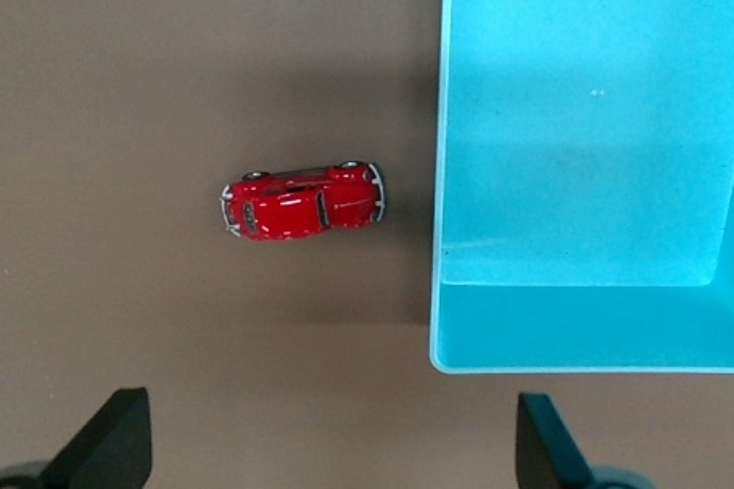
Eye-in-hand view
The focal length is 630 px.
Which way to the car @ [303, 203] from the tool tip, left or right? left
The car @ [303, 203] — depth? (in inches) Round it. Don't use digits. seventeen inches
